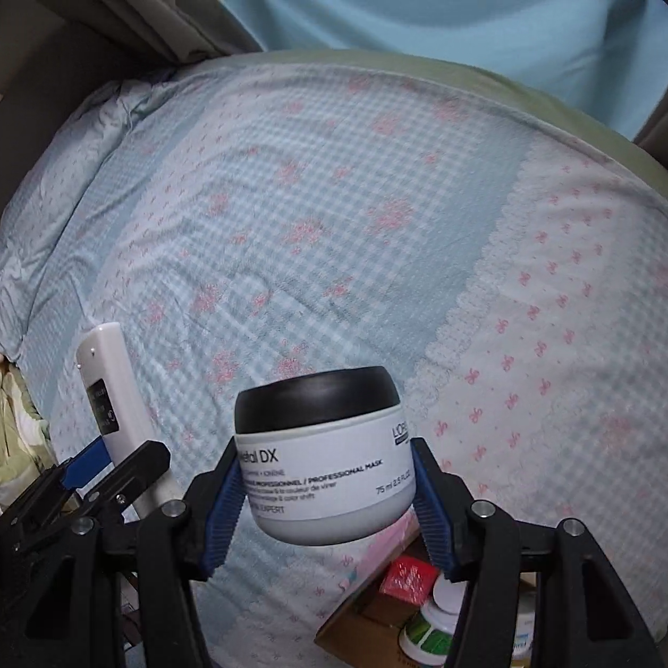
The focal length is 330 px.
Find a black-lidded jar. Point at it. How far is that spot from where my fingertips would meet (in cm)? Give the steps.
Where the fingertips would meet: at (326, 449), depth ≈ 12.9 cm
Black-lidded jar: at (324, 451), depth ≈ 8.6 cm
Forward = object depth - fingertip depth = 8.6 - 12.9 = -4.3 cm
Right of the fingertips ≈ -0.1 cm
Down from the fingertips ≈ -1.1 cm
Total distance = √(forward² + right² + down²) = √((-4.3)² + (-0.1)² + (-1.1)²) = 4.4 cm
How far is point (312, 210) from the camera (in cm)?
38.1
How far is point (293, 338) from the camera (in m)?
0.371
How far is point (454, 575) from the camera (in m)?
0.061
